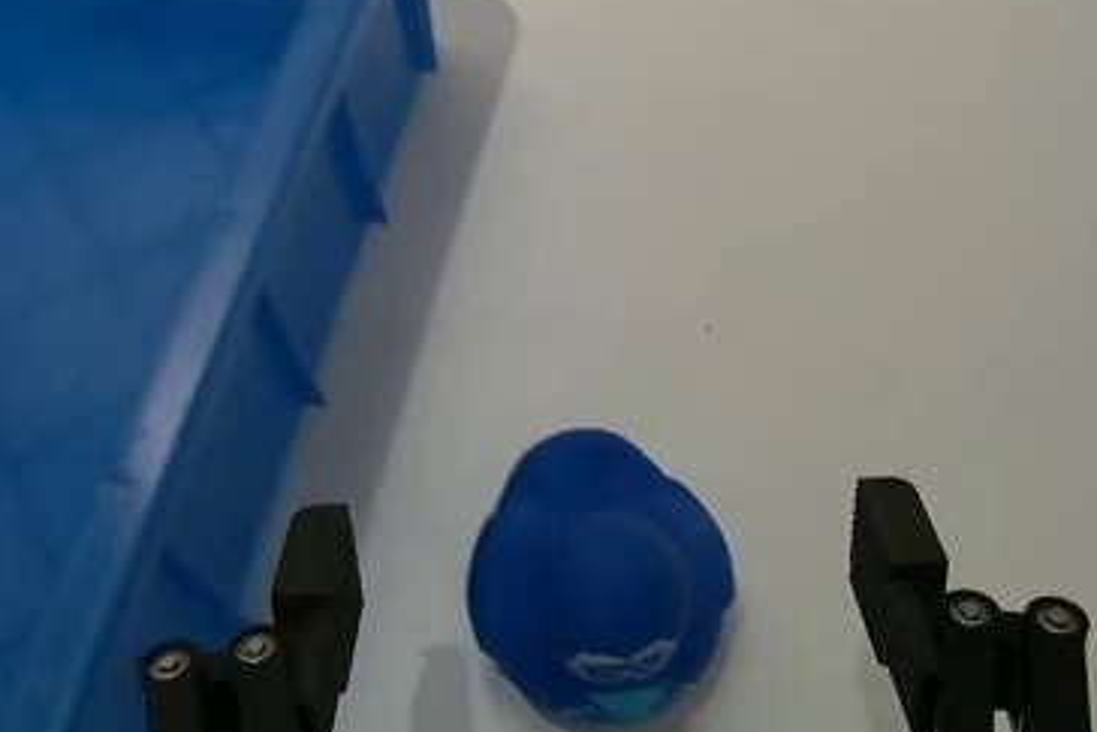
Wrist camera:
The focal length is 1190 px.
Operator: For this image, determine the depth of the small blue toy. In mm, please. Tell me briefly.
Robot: Along the camera's viewing axis, the small blue toy is 189 mm out.
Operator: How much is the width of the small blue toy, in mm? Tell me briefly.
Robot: The small blue toy measures 47 mm across.
